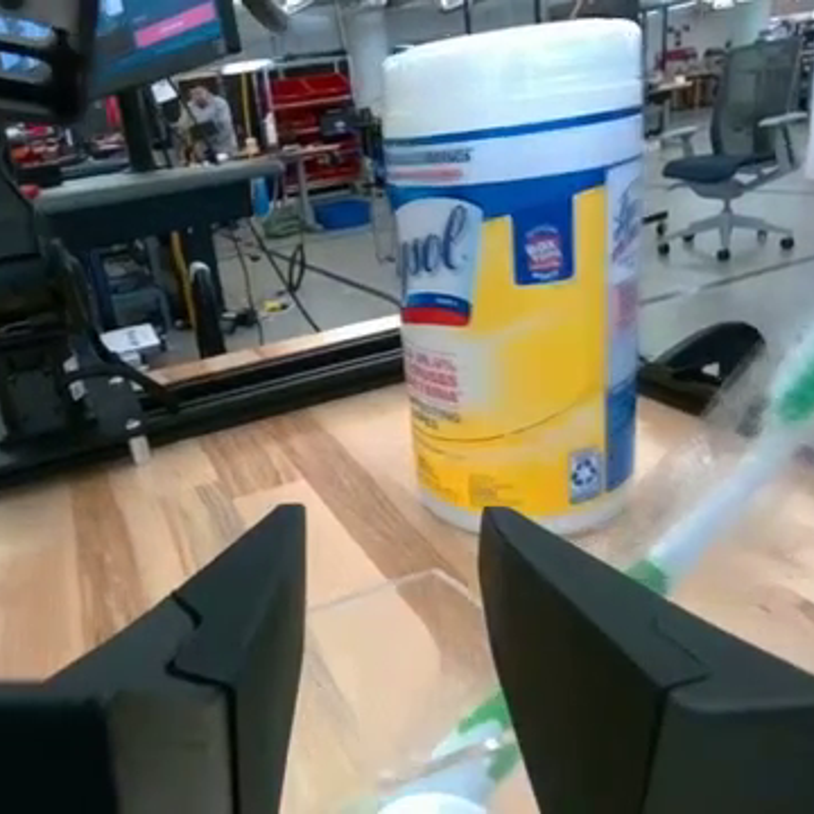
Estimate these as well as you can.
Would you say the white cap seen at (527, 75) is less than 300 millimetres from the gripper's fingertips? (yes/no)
yes
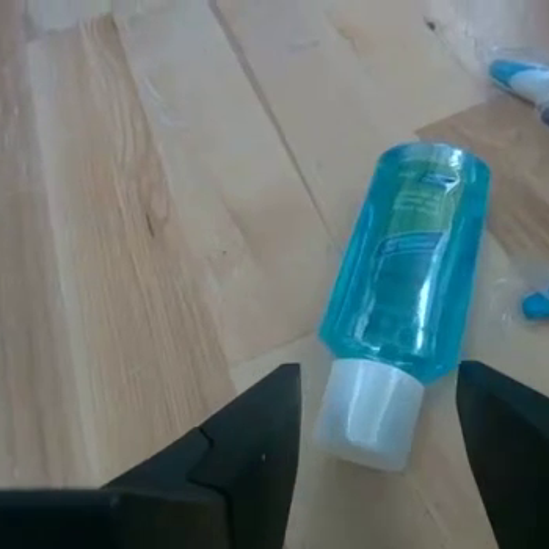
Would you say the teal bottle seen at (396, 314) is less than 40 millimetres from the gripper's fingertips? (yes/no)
yes
